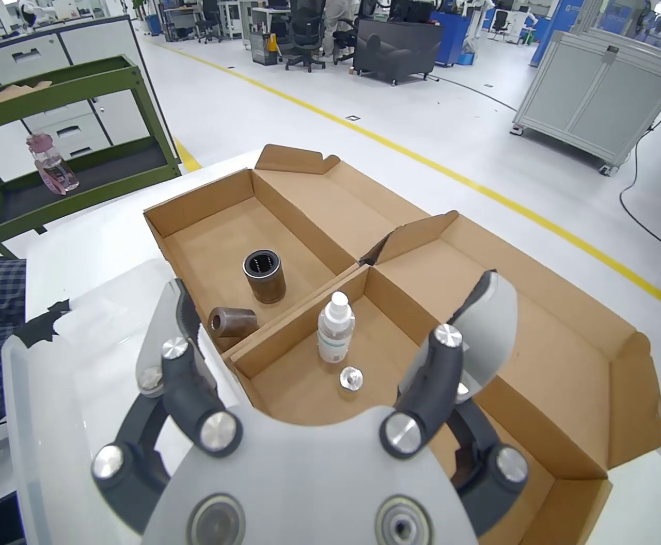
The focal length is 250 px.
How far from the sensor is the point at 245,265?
33.1cm

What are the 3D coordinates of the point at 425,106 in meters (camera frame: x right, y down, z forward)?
(1.002, -1.500, 2.291)

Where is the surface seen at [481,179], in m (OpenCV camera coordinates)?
(1.036, -0.534, 1.535)

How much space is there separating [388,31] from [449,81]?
3.228 feet

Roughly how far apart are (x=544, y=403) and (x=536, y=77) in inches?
90.50

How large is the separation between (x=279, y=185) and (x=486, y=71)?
4301 millimetres

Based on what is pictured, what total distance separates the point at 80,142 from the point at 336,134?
1.693 metres

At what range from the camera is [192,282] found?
397mm

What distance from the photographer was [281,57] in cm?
338.0

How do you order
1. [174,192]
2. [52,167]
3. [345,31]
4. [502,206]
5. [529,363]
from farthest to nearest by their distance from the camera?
[345,31], [502,206], [52,167], [174,192], [529,363]

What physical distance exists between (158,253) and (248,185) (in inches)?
8.33

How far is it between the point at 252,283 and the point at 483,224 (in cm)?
137.2

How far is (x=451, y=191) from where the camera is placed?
4.788 feet

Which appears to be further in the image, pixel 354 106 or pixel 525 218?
pixel 354 106

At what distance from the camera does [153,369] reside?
0.081 metres

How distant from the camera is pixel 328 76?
2.922 metres

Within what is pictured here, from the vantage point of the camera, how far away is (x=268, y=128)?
2.000m

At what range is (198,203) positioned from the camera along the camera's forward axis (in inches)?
18.12

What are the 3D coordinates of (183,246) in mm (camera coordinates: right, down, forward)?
(-251, -28, 443)

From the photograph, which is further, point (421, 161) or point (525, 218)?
point (421, 161)

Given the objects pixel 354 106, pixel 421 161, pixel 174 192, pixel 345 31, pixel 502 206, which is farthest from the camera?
pixel 345 31

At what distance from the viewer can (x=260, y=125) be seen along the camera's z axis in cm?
203.8

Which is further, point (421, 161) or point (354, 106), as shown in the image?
point (354, 106)
